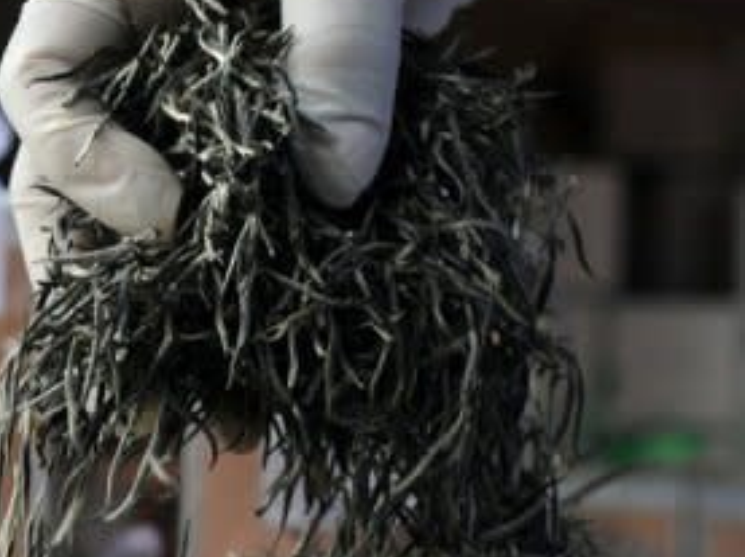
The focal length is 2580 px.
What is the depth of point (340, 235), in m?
0.550
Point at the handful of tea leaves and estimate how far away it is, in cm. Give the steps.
Location: (299, 300)
Edges: (25, 337), (552, 262)
Span in pixels = √((552 - 25)² + (337 - 262)²) = 532 px
Physical span ≈ 11.5 cm
Distance from the camera = focal length × physical span / span in pixels = 2580 × 11.5 / 532 = 55.8 cm
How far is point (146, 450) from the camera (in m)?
0.560
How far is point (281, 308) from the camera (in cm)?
54.5
